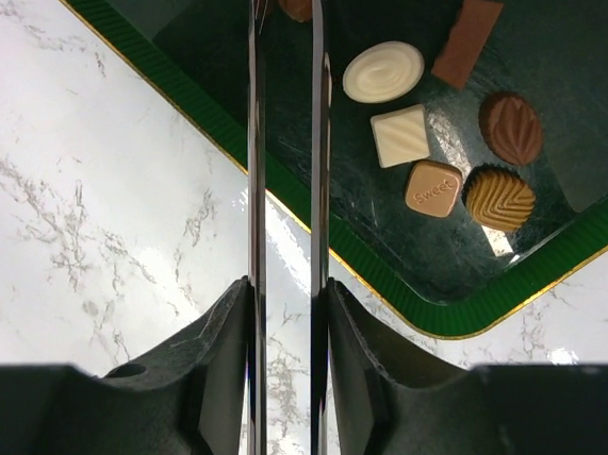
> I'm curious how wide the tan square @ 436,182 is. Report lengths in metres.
0.025 m
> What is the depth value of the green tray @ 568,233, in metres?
0.208 m
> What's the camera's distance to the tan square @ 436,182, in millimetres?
208 mm
